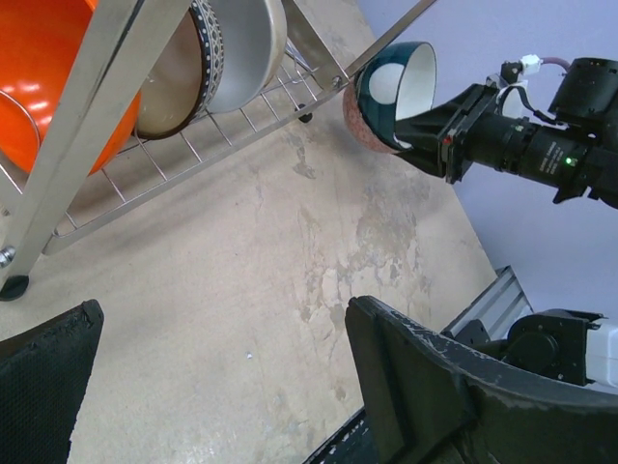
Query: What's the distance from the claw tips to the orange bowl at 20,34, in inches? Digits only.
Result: 8.0
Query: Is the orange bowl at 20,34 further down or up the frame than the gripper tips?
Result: up
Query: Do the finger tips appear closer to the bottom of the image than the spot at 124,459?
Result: no
